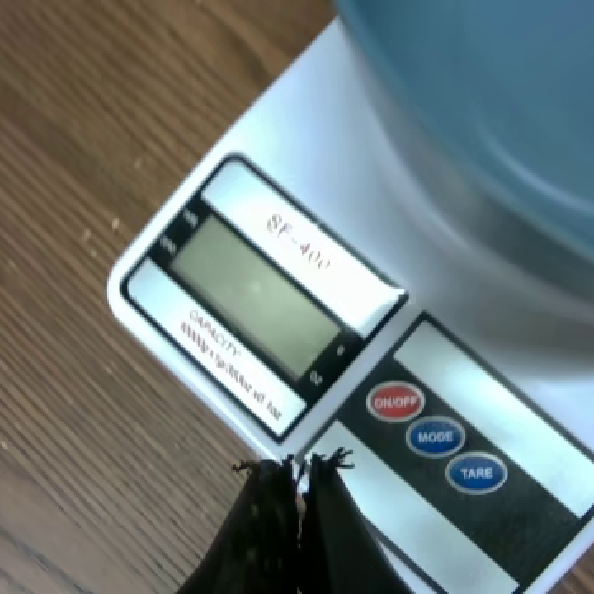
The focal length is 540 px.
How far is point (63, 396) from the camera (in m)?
0.172
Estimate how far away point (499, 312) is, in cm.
14.6
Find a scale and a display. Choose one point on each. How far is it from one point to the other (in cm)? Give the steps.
Scale: pixel (347, 337), depth ≈ 15.1 cm
Display: pixel (276, 319), depth ≈ 15.4 cm
Offset across the image ≈ 2.1 cm
Depth offset = 15.4 - 15.1 = 0.3 cm
Straight-line distance = sqrt(offset across the image^2 + depth offset^2) = sqrt(2.1^2 + 0.3^2) = 2.1 cm
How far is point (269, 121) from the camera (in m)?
0.160
